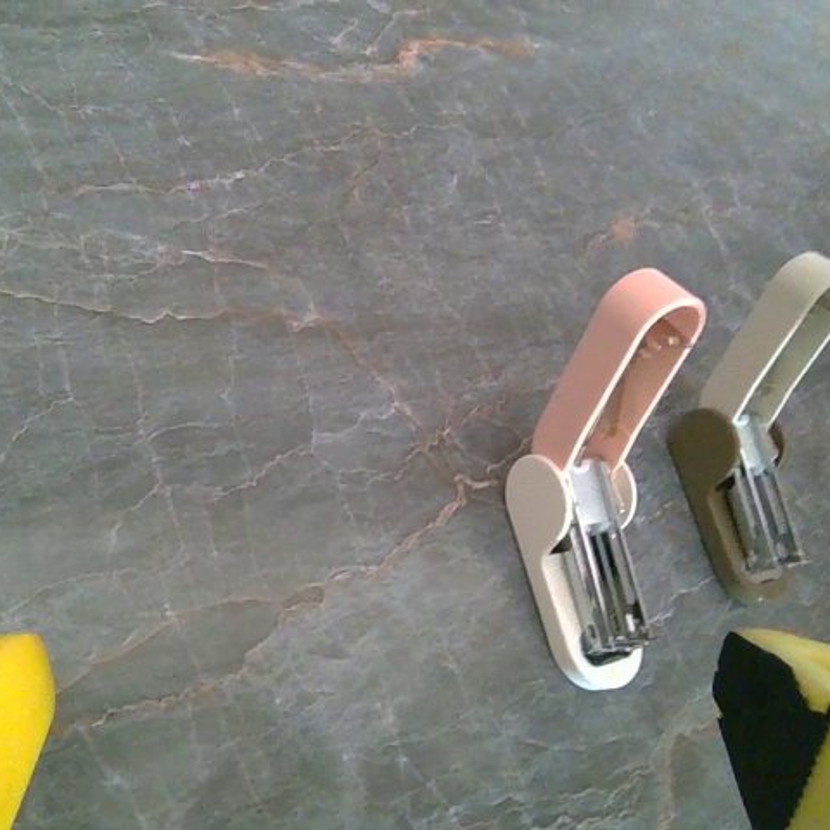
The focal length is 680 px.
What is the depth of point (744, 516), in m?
0.222
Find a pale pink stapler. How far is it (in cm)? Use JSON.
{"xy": [571, 493], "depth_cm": 18.5}
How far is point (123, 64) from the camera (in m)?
0.212
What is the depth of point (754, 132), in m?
0.374
